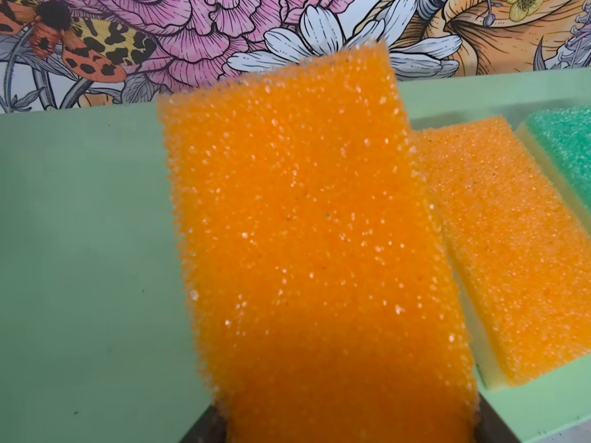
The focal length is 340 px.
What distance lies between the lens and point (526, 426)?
0.120m

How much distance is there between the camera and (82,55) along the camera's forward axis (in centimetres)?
38.5

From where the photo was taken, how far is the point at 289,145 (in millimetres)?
91

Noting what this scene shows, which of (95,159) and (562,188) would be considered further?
(95,159)

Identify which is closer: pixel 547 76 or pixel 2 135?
pixel 2 135

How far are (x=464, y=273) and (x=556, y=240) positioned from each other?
49mm

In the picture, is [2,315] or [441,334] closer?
[441,334]

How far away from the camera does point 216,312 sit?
88 mm

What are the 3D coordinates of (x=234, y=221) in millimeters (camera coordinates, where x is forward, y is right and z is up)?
(90, -15, 0)

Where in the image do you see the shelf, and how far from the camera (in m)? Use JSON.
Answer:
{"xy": [12, 260], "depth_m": 0.161}

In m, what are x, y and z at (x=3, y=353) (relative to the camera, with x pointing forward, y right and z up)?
(0.143, -0.103, -0.044)

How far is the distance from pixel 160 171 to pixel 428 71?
39.1 cm

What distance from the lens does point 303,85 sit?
0.305 ft

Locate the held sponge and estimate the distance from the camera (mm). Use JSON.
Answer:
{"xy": [314, 244], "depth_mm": 86}

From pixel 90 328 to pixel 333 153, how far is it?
118 mm

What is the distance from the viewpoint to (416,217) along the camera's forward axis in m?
0.082

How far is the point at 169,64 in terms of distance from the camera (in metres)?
0.399

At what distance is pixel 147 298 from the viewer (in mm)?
151

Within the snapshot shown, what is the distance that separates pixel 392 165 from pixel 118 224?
134 millimetres

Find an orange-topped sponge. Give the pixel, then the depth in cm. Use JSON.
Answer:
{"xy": [527, 244], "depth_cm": 13.5}
